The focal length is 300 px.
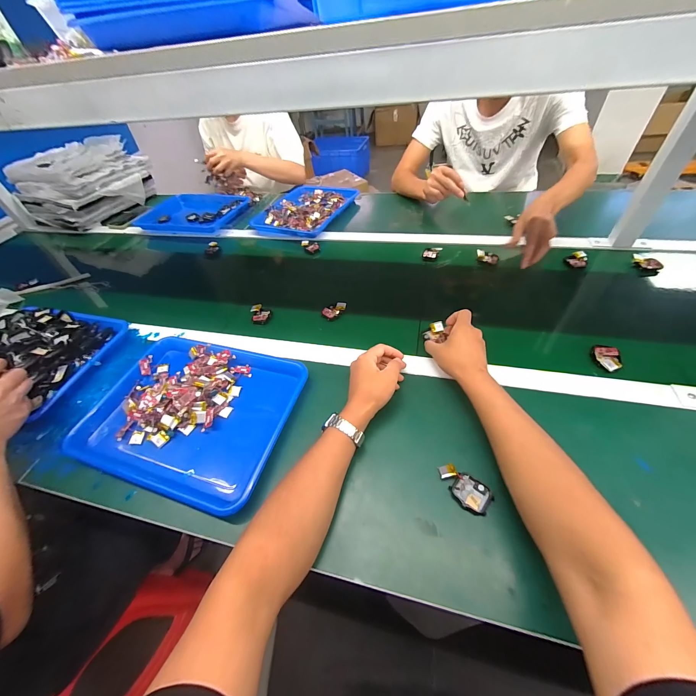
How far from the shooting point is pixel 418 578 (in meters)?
0.333

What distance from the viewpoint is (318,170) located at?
95.67 inches

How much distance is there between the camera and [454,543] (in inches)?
13.61

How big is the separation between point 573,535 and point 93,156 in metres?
1.489

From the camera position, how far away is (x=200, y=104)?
479mm

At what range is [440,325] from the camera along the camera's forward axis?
550mm

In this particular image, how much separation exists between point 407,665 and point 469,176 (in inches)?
48.44

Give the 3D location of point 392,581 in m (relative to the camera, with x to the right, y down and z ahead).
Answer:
(0.050, 0.263, 0.333)

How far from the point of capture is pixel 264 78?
50.2 cm

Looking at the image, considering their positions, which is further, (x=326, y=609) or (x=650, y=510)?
(x=326, y=609)

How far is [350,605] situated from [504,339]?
100.8 cm

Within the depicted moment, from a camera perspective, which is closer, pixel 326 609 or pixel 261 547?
pixel 261 547

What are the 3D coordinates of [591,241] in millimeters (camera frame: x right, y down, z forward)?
(578, -253, 704)

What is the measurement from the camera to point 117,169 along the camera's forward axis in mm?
1029

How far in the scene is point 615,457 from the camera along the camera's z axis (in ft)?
1.276

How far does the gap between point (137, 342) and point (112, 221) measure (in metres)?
0.719

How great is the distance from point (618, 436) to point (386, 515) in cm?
33.2

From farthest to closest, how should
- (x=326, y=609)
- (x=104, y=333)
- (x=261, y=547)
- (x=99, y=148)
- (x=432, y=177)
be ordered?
(x=99, y=148) > (x=432, y=177) > (x=104, y=333) > (x=326, y=609) > (x=261, y=547)

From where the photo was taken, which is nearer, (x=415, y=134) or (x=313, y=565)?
(x=313, y=565)

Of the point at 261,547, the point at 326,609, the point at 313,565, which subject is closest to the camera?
the point at 261,547

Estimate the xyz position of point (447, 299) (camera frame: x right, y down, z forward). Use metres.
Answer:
(0.417, -0.202, 1.237)

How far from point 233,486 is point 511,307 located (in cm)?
107.7

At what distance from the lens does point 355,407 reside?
1.351 ft
